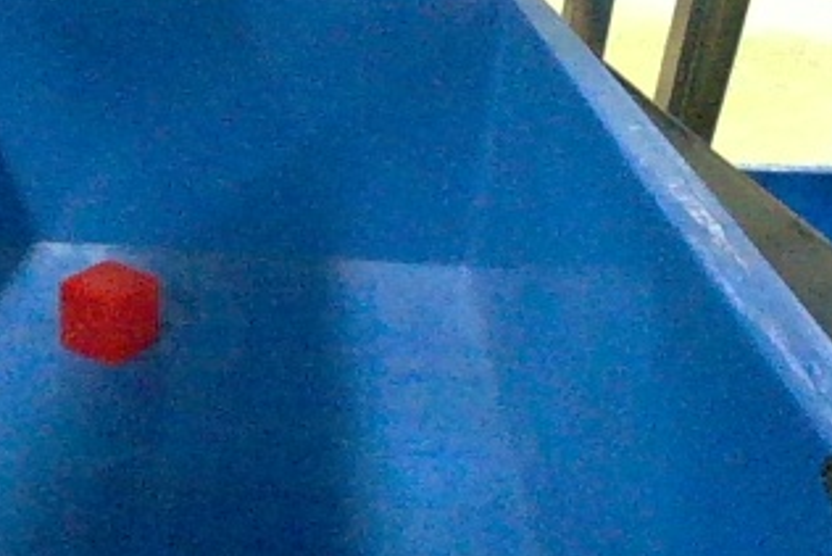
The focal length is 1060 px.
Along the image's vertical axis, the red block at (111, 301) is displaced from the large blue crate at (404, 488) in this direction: up.
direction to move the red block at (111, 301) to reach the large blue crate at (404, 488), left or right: right
